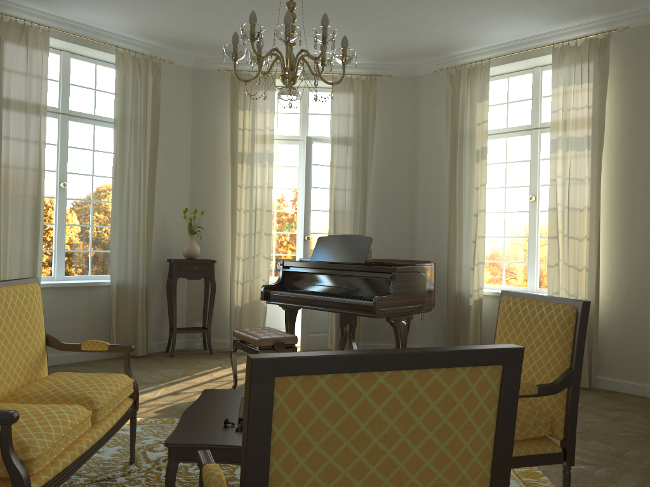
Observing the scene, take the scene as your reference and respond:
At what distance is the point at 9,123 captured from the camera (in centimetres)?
542

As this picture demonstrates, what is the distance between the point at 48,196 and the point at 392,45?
4.15 metres

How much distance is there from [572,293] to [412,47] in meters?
3.19

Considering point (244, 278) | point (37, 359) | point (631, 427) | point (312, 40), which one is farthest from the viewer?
point (244, 278)

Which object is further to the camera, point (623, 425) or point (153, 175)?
point (153, 175)

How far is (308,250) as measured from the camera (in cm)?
707

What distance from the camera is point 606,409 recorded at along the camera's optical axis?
474 centimetres

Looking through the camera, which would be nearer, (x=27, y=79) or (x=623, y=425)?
(x=623, y=425)

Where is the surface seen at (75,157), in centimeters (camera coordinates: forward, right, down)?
(632, -281, -97)

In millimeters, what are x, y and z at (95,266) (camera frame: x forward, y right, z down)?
(6510, -2654, 261)

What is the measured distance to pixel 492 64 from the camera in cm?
638

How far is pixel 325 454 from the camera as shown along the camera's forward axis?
1.22 metres

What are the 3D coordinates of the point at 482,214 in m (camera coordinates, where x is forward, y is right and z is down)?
(6.24, 1.74, -0.33)

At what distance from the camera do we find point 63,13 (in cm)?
569

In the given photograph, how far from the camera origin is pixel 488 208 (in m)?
6.72

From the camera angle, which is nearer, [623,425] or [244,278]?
[623,425]

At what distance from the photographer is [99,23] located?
5.91 m

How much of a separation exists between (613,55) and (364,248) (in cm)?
310

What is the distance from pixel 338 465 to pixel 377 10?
5.02 meters

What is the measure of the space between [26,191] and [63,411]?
12.2 ft

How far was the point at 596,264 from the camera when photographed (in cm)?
538

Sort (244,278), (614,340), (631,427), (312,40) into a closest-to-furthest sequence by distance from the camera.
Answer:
1. (631,427)
2. (614,340)
3. (312,40)
4. (244,278)

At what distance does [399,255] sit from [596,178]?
248cm
